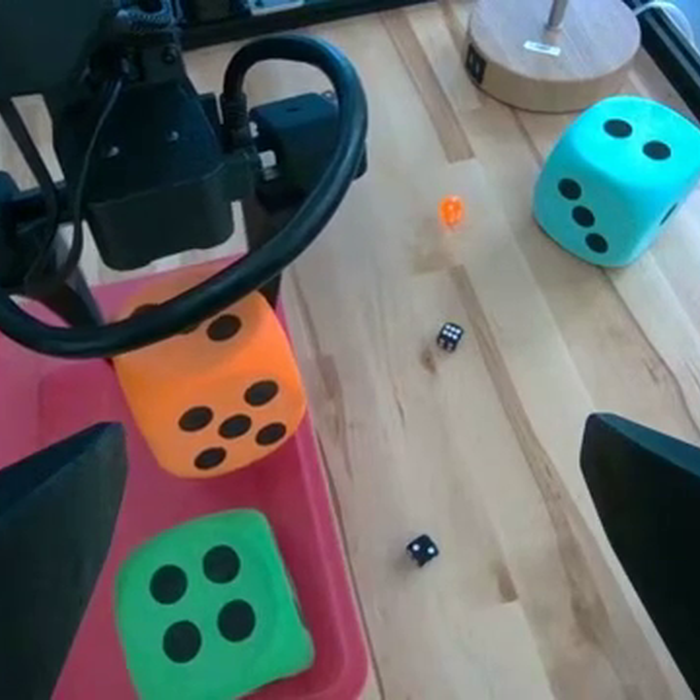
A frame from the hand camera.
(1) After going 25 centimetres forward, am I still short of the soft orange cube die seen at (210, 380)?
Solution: no
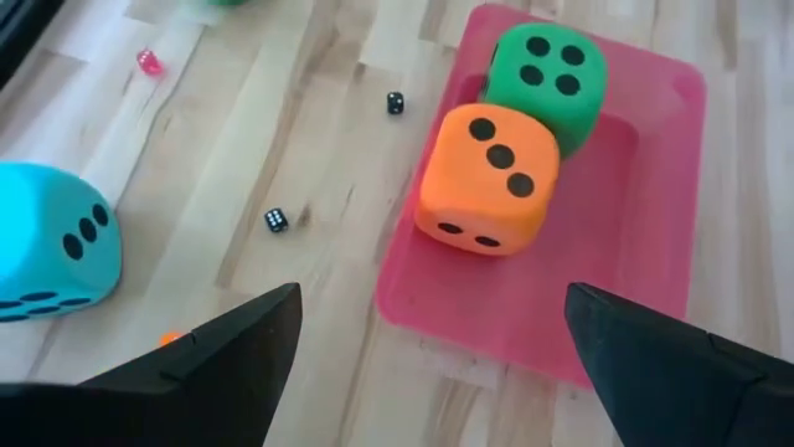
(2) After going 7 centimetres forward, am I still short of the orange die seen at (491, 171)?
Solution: yes
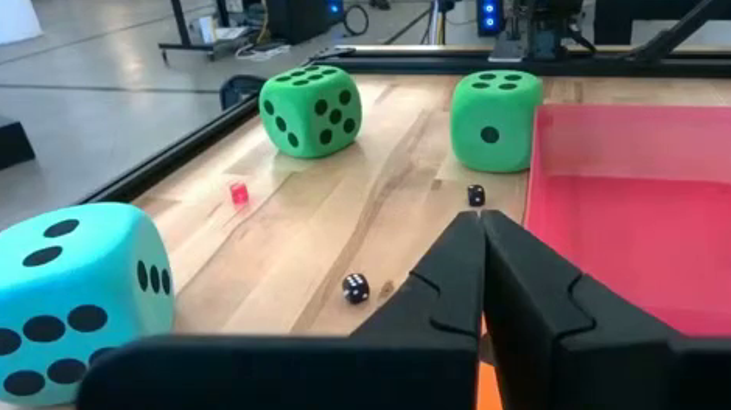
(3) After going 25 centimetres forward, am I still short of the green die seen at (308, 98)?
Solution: yes
